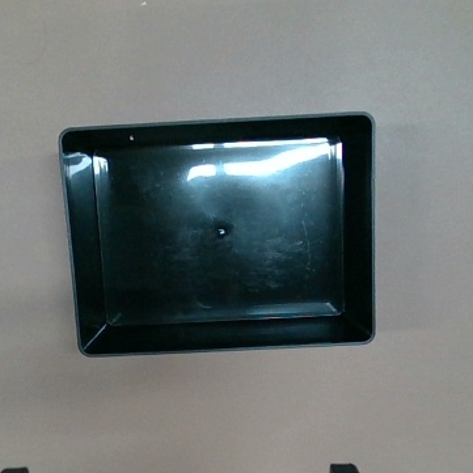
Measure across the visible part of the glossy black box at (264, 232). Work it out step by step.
Physical size ~ 32.6 cm
Opposite edges: (69, 242), (371, 227)
Apparent size = sqrt((371 - 69)**2 + (242 - 227)**2) = 302 px
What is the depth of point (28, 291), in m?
0.647
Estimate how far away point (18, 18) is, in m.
0.591
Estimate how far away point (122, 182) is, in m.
0.620
